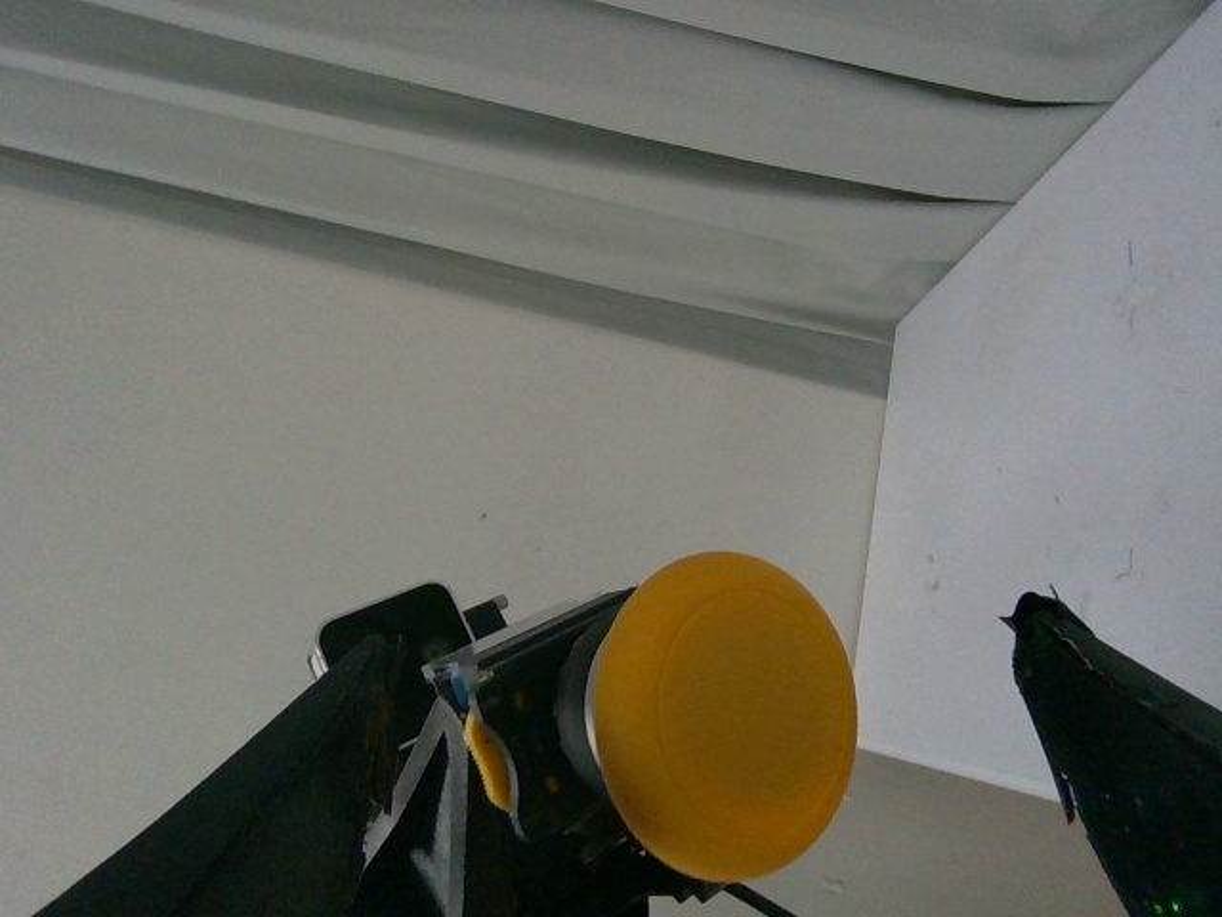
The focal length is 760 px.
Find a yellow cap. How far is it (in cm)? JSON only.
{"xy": [722, 682], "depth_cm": 8.4}
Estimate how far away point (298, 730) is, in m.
0.078
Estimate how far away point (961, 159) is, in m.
0.600
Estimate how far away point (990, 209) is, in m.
0.658
